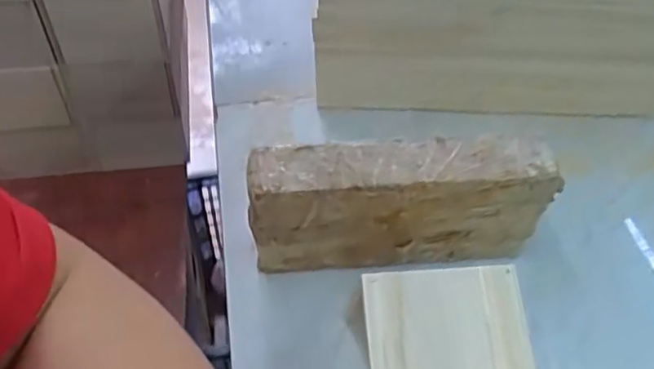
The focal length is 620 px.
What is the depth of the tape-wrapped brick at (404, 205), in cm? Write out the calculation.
Opposite edges: (248, 209), (562, 189)
Real span ≈ 22.8 cm
Span in pixels = √((562 - 248)² + (209 - 189)²) = 315 px
Distance from the camera = focal length · real span / span in pixels = 620 · 22.8 / 315 = 44.9 cm
